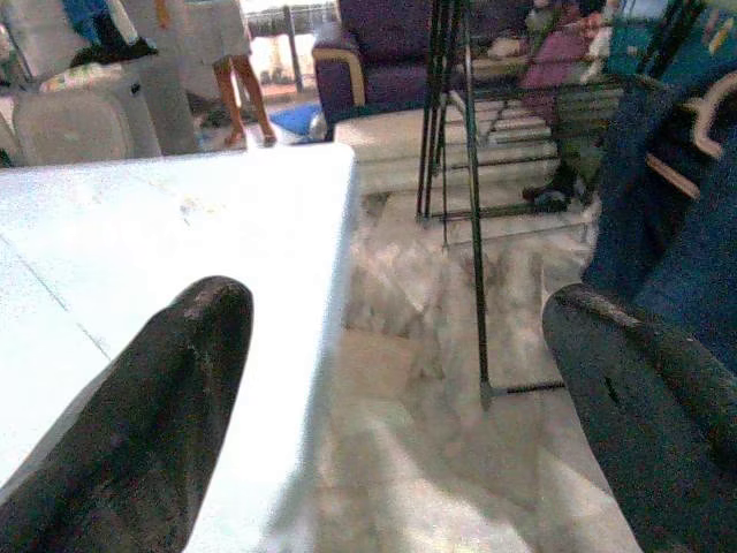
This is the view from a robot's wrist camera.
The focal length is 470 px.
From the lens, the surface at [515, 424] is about 38.5 in away.
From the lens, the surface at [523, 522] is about 32.2 in away.
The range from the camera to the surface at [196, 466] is 2.8 in.
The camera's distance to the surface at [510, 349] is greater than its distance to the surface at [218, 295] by 42.5 in.
